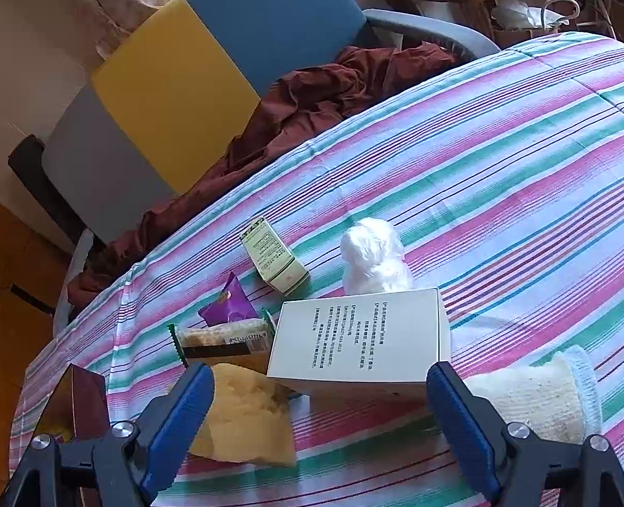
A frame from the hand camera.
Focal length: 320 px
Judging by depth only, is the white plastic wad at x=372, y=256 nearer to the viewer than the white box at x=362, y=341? No.
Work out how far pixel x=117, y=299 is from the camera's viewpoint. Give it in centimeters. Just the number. 43.4
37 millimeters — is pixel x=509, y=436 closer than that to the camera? No.
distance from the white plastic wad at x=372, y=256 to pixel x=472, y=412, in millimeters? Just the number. 137
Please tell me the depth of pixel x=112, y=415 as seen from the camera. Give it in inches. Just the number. 11.7
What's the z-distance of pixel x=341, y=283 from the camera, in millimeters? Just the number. 247
